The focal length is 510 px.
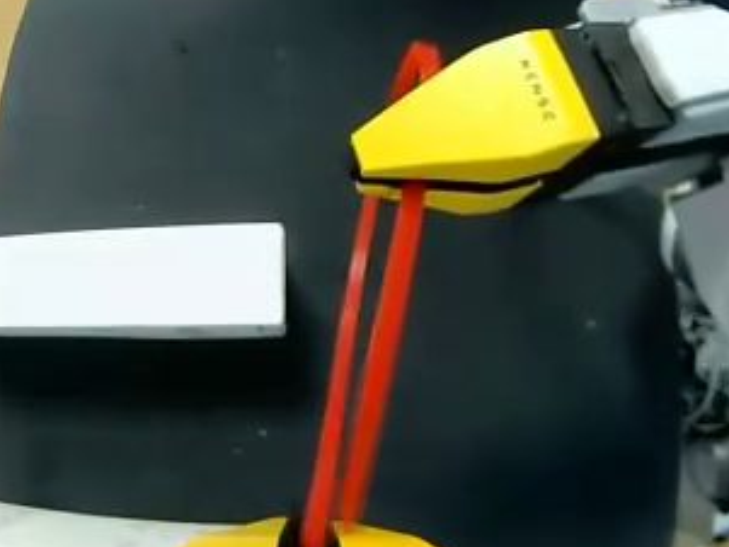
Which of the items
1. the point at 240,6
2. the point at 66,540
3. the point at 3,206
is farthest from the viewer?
the point at 240,6

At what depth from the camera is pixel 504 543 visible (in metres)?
0.397

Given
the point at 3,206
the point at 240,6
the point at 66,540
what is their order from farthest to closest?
the point at 240,6 → the point at 3,206 → the point at 66,540

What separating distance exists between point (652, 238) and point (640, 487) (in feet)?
0.826

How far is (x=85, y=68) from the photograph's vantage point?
42.5 cm

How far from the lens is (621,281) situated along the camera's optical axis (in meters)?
0.460

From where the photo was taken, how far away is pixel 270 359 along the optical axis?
40.0 centimetres

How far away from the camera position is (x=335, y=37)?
46.6 centimetres

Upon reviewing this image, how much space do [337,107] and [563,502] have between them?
1.358 ft

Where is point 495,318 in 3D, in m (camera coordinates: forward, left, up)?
(0.434, -0.113, -0.038)

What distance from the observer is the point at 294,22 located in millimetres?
463

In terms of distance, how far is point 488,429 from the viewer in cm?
41.5

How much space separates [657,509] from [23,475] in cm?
60.7

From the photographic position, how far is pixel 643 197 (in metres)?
0.482

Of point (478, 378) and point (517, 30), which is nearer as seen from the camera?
point (478, 378)

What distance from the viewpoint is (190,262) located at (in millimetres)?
297

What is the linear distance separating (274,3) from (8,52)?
133.8 centimetres

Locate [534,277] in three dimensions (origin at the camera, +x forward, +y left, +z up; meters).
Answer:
(0.446, -0.153, -0.002)

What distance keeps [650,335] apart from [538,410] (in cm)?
14.8

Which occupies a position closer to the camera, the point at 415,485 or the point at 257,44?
the point at 415,485

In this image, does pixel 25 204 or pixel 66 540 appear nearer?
pixel 66 540

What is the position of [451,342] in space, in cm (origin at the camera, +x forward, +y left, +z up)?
(42.4, -7.3, -5.7)

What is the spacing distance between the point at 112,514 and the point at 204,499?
8.3cm
